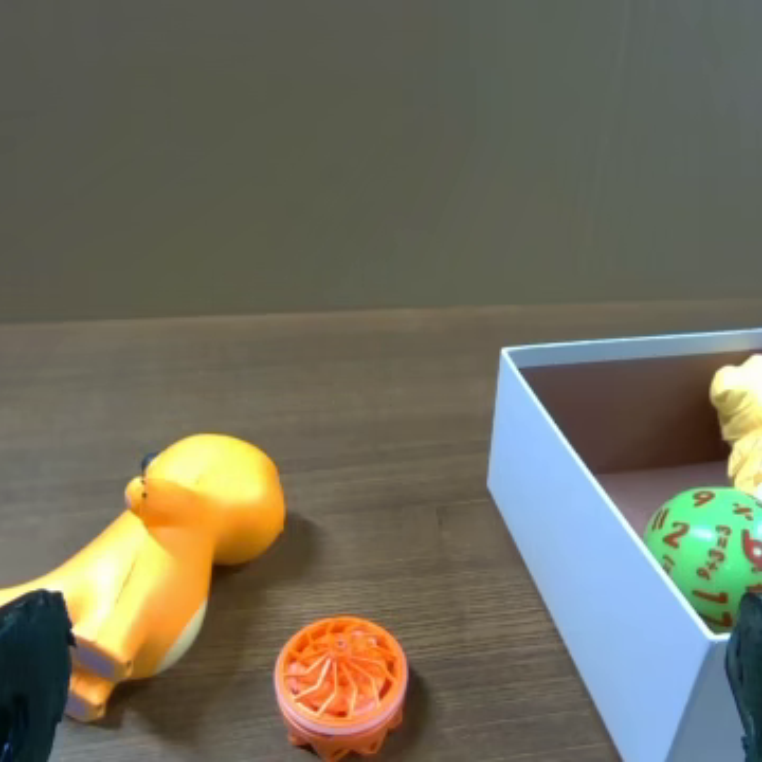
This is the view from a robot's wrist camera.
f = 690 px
To tow the green ball at pixel (720, 540) toward the nearer side edge of the picture, do you pull it right?
Answer: yes
Ignoring the half of the frame that the green ball at pixel (720, 540) is in, which half remains to look at, right or left?
Answer: left
